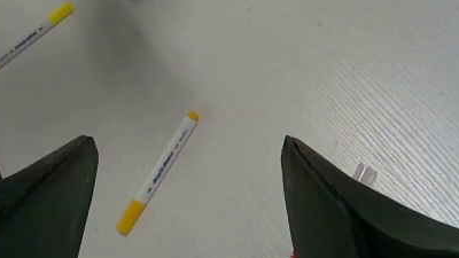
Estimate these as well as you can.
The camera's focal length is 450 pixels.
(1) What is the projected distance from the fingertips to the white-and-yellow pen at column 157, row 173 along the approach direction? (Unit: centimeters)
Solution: 11.7 centimeters ahead.
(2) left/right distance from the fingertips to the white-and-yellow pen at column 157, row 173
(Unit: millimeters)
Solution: Roughly 39 millimeters to the left.
